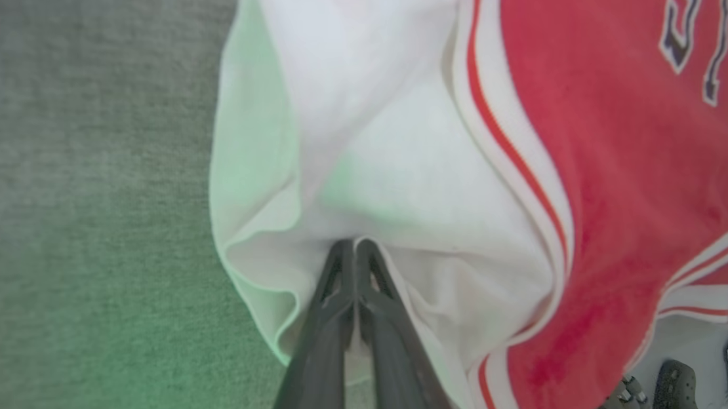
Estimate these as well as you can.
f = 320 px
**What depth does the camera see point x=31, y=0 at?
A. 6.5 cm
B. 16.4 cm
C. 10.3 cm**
A

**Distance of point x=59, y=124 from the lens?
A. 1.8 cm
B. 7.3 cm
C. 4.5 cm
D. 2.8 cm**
B

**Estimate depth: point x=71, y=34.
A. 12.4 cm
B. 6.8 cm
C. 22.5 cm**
B

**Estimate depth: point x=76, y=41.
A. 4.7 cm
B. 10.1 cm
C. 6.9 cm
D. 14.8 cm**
C

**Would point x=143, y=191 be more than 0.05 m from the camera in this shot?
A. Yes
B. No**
A

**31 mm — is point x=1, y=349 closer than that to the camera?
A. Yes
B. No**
B

